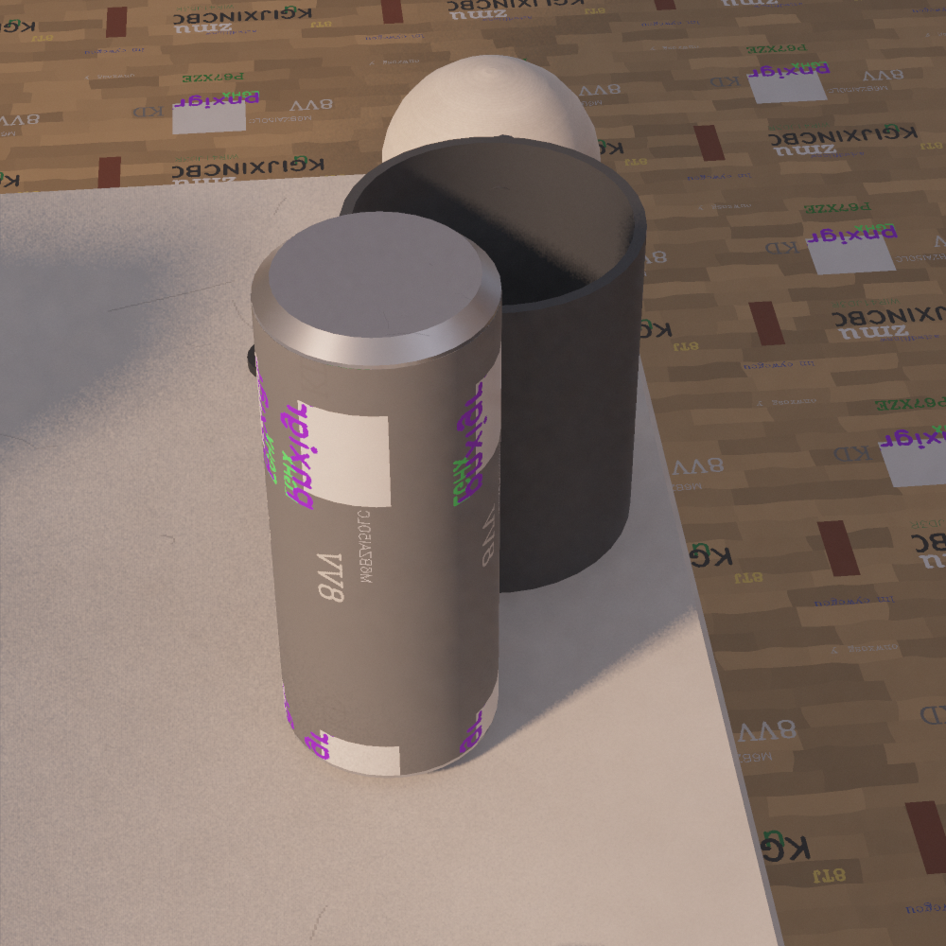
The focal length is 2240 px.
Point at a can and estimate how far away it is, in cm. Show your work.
Location: (383, 486)
Edges: (267, 495), (499, 495)
Span in pixels = 499 - 267 = 232 px
Real span ≈ 5.2 cm
Depth = focal length * real span / span in pixels = 2240 * 5.2 / 232 = 50.2 cm
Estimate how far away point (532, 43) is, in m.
2.277
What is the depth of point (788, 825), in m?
1.507
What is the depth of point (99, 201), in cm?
72.8
